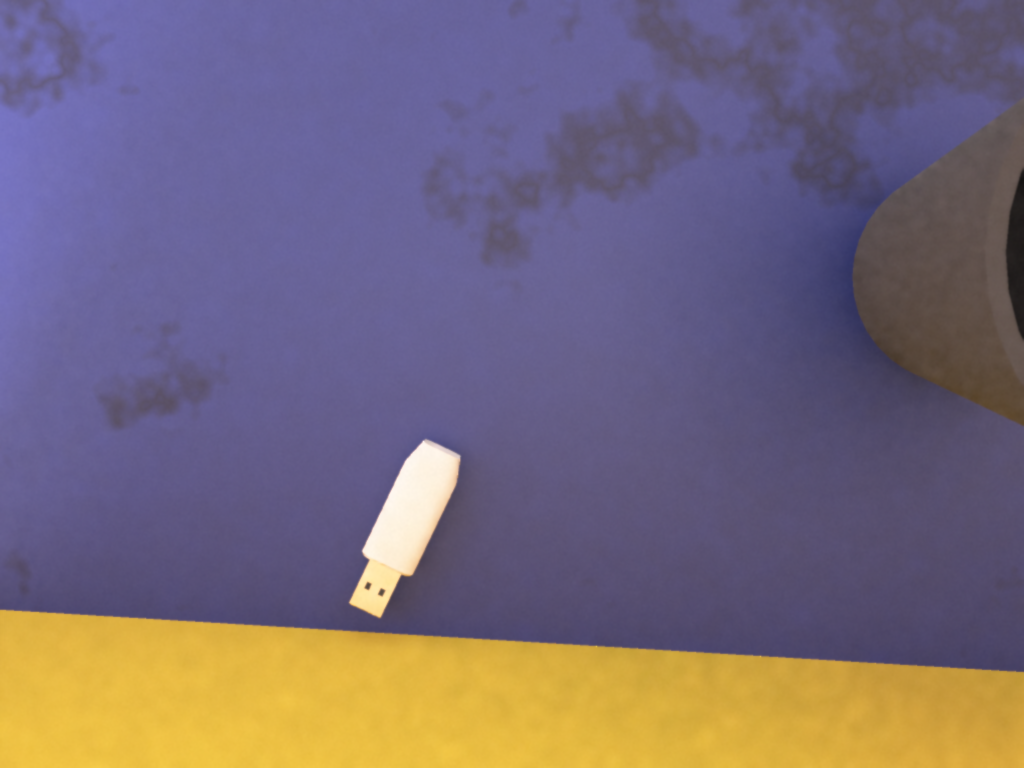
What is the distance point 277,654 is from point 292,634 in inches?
0.70

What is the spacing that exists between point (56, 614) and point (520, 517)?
0.11 metres

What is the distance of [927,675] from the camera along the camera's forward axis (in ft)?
0.97

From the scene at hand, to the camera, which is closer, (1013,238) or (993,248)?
(993,248)

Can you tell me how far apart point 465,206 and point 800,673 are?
0.13 metres

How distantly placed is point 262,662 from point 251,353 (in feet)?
0.24

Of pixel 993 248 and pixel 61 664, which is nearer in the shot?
pixel 993 248

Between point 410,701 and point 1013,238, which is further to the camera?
point 1013,238

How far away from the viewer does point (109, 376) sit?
0.30 metres

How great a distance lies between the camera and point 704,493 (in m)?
0.30

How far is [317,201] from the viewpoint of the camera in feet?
0.98

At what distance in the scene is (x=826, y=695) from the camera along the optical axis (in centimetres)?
27.3

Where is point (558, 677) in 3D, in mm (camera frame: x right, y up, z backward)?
(10, -64, -274)

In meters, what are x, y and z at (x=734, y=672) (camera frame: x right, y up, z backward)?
(0.051, -0.066, -0.287)

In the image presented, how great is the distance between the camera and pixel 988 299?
0.608 feet

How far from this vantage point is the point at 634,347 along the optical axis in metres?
0.30

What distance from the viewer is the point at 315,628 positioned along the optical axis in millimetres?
303
